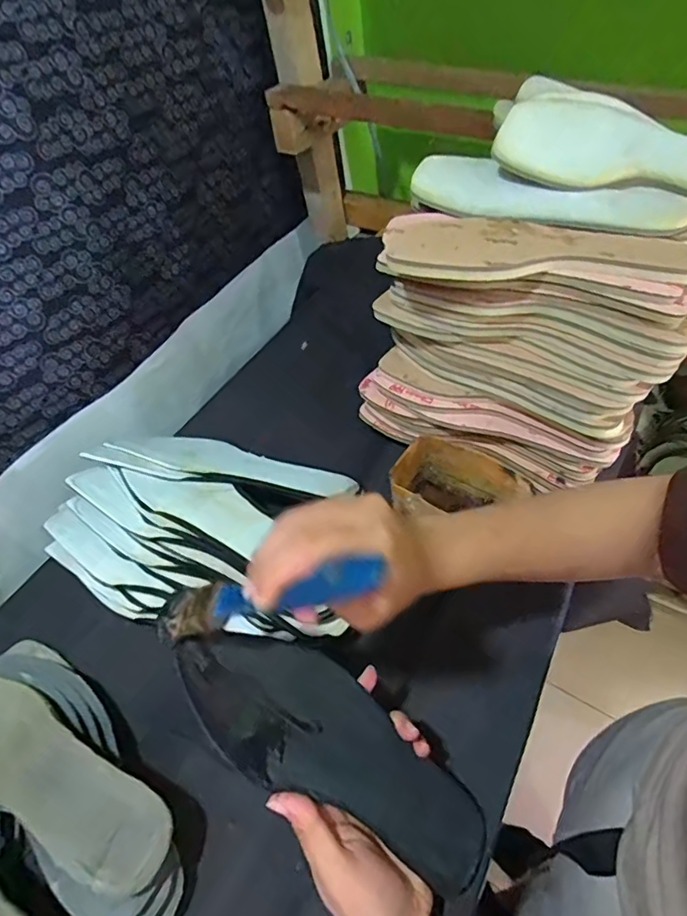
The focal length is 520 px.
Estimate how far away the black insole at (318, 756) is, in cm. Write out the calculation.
Edges: (176, 648), (484, 839)
Actual size ~ 22.7 cm
Apparent size = sqrt((484 - 176)**2 + (839 - 648)**2) = 362 px
Distance = focal length * actual size / apparent size = 520 * 22.7 / 362 = 32.6 cm
